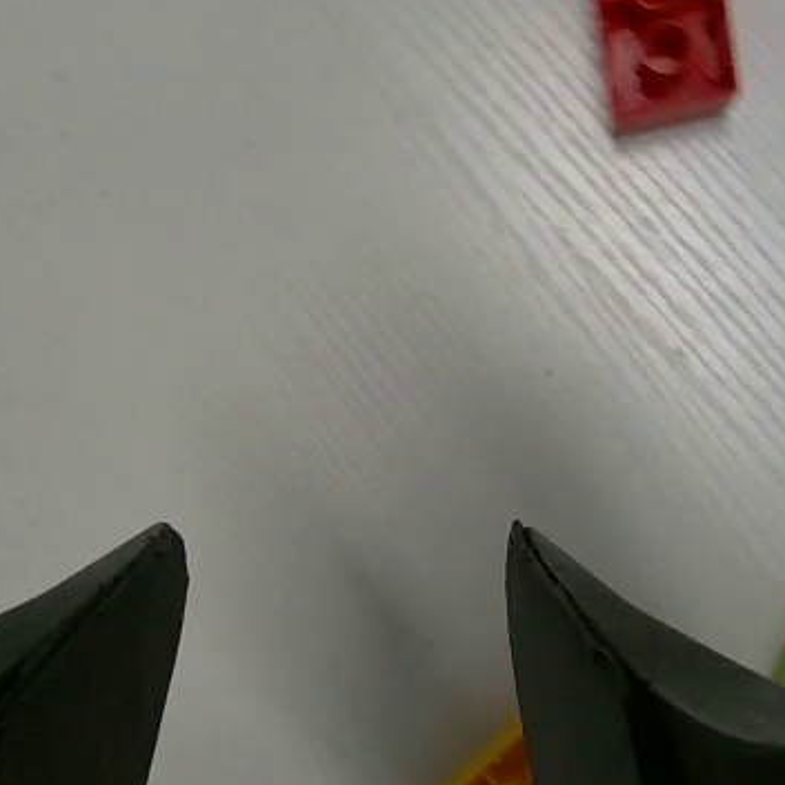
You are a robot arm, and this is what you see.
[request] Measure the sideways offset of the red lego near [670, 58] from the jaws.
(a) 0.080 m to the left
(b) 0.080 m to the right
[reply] b
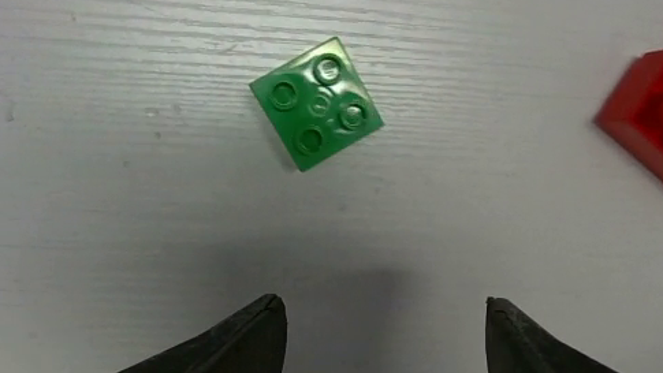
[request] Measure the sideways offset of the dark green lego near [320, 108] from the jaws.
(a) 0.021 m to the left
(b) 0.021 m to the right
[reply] a
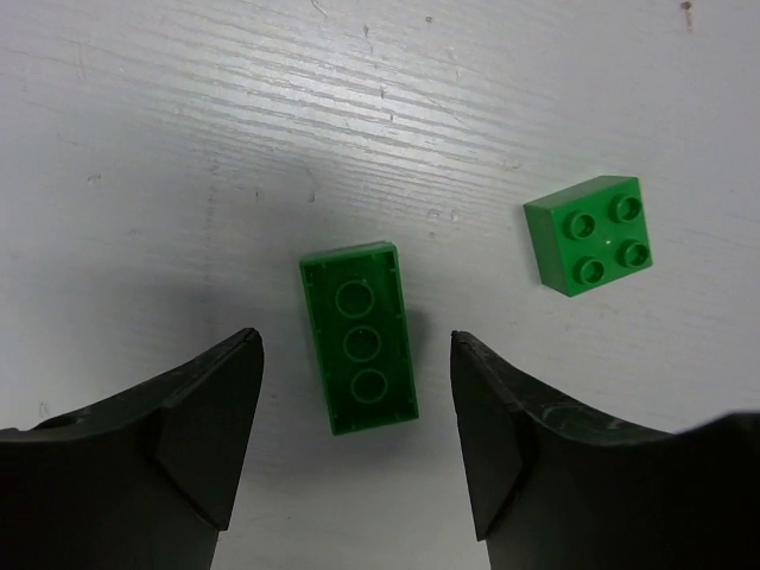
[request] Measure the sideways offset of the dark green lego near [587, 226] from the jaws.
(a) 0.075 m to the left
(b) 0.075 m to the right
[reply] b
